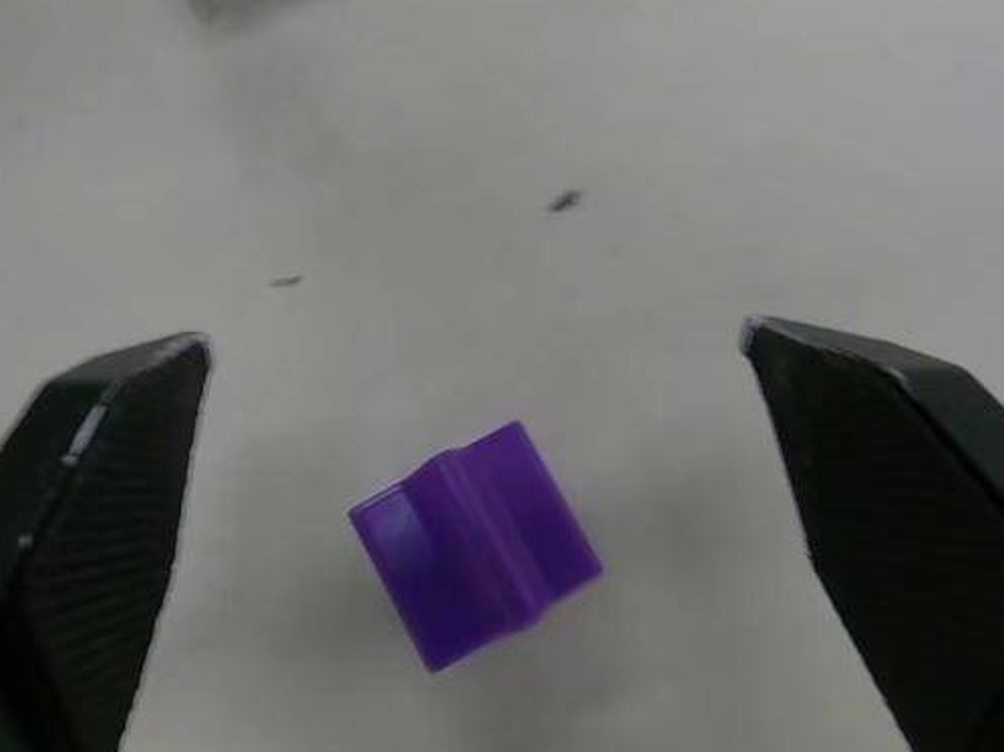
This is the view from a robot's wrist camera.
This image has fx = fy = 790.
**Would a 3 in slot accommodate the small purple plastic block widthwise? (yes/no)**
Yes

